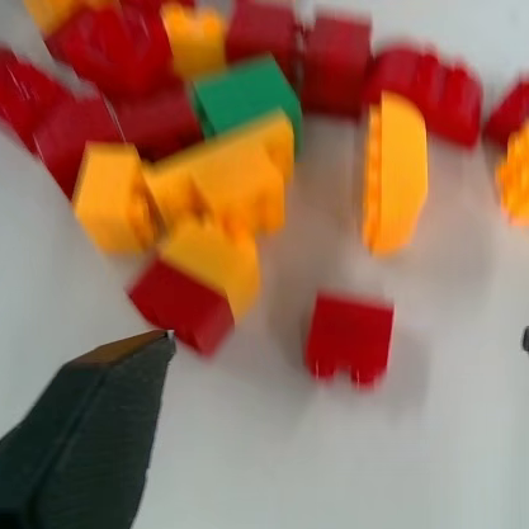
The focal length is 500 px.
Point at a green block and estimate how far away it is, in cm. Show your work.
Pixel: (245, 94)
Edge pixels: (193, 102), (298, 102)
Size in the image = 298 - 193 = 105 px
True size ≈ 4.1 cm
Depth = focal length * true size / size in the image = 500 * 4.1 / 105 = 19.5 cm
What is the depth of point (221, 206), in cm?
17.0
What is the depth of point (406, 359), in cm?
18.3
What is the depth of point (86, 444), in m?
0.065
